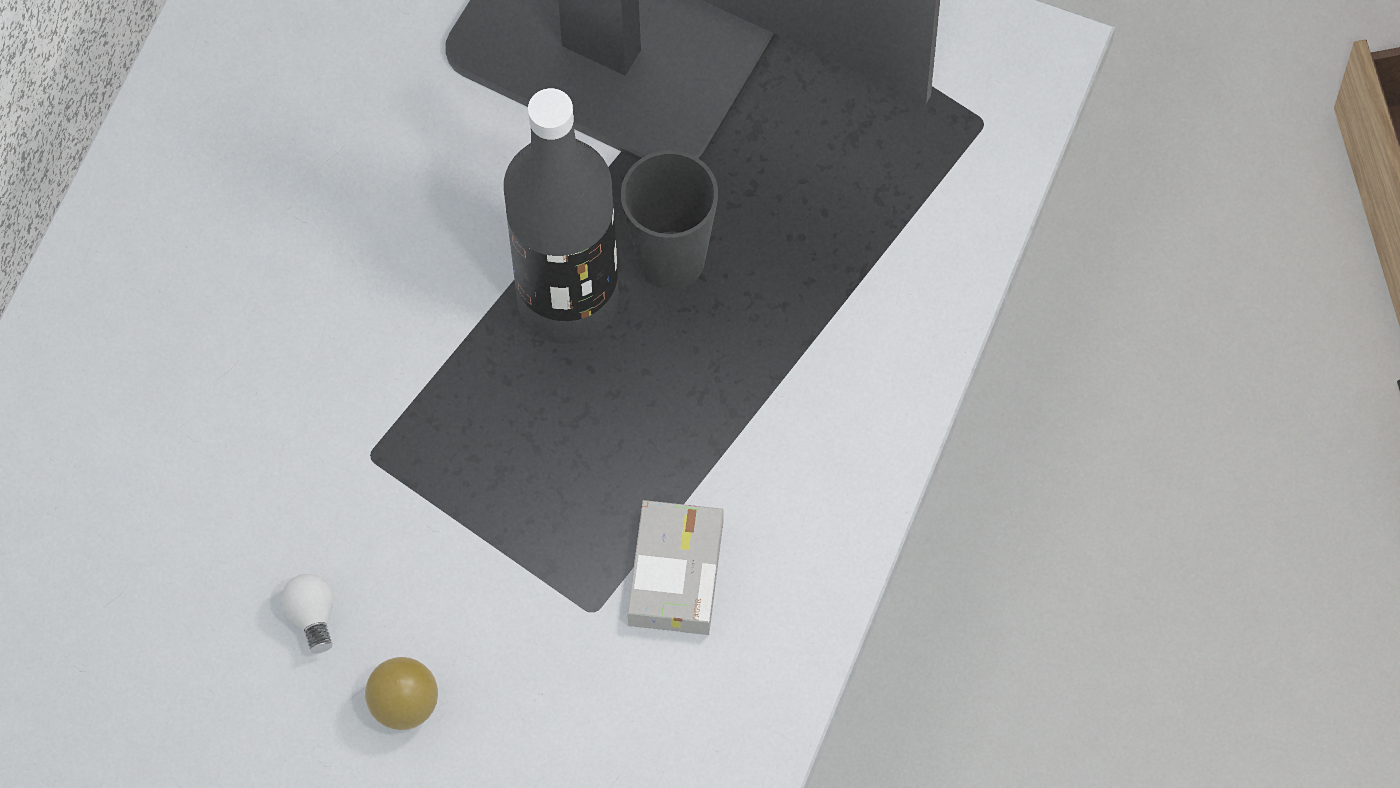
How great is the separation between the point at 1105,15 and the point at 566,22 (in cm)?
97.2

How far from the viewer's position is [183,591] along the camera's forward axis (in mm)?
2800

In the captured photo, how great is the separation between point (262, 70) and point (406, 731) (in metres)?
0.546

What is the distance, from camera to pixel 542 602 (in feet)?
9.167

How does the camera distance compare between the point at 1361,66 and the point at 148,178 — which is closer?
the point at 148,178

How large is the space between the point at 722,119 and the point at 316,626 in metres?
0.505

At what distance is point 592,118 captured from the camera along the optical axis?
2.939 m

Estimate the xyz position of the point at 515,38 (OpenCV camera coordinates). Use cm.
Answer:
(-14.1, -27.1, 296.7)

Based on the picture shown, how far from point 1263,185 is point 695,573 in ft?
3.629

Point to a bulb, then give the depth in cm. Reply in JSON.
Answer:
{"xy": [309, 609], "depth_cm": 275.9}

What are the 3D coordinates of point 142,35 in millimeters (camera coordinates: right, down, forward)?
(-463, -298, 3226)

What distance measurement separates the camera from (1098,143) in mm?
3702

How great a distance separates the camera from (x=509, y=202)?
2.711 meters

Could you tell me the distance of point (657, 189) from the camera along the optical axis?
2852 mm

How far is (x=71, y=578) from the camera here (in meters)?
2.805

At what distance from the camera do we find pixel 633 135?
293.3 centimetres

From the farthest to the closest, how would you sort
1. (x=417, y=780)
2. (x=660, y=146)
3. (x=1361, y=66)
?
(x=1361, y=66) → (x=660, y=146) → (x=417, y=780)

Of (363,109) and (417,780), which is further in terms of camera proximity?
(363,109)

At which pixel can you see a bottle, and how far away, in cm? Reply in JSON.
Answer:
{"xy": [561, 227], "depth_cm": 270.1}
